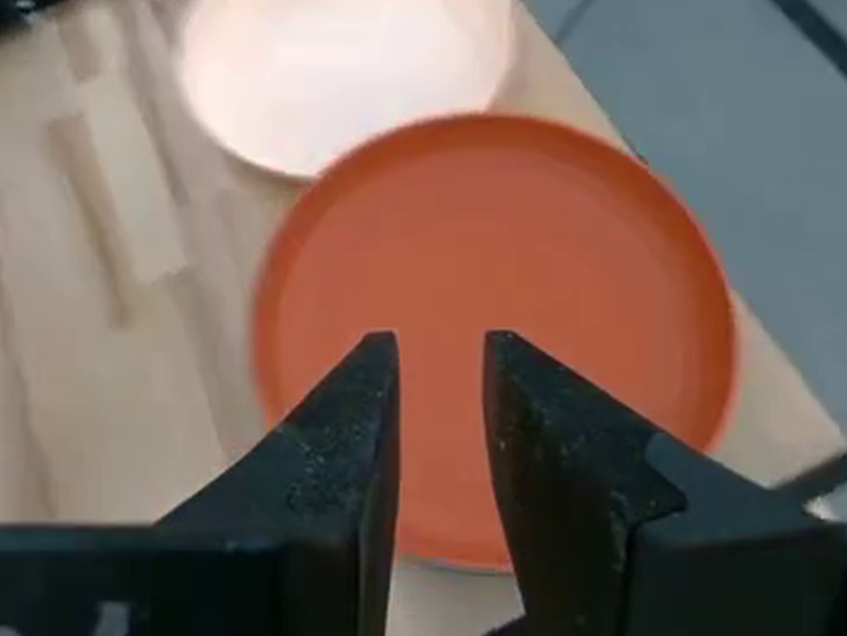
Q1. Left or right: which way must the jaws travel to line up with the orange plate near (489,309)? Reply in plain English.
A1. Relative to the end effector, the orange plate near (489,309) falls on the right.

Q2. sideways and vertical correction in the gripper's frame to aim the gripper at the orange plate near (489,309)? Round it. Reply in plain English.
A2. In the gripper's own frame, pointing the fingers straight at the orange plate near (489,309) calls for a shift of 4 centimeters right and 9 centimeters down.

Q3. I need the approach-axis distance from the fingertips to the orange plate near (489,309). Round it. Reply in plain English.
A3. In the gripper's forward direction, the gap from the tips to the orange plate near (489,309) measures 20 centimeters.

